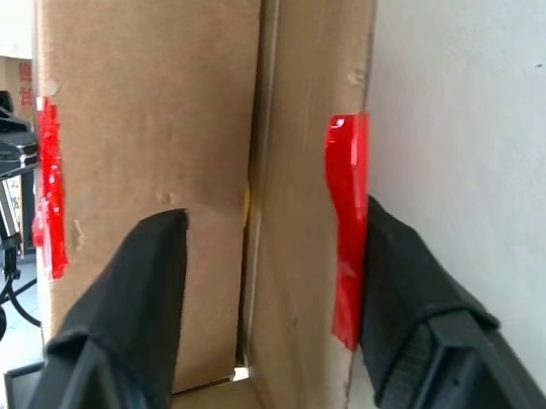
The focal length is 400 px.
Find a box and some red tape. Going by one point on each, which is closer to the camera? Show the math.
Box: at (162, 87), depth ≈ 10.6 cm
Red tape: at (348, 131), depth ≈ 6.8 cm
Comparison: 6.8 < 10.6
Answer: red tape
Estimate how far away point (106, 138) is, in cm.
10.2
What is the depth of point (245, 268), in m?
0.145
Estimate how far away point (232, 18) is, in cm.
11.3
